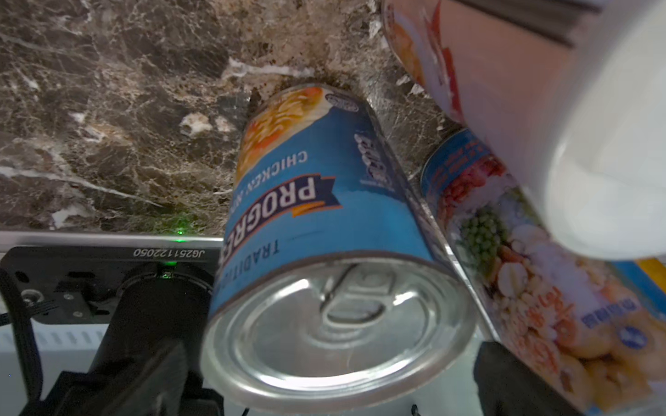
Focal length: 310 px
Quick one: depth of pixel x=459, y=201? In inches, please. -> 6.5
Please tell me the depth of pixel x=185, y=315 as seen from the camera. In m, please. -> 0.202
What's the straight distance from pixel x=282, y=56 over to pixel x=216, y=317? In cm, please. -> 11.6
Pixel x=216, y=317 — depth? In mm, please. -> 81
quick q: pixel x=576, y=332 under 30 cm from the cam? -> Yep
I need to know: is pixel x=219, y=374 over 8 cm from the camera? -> Yep
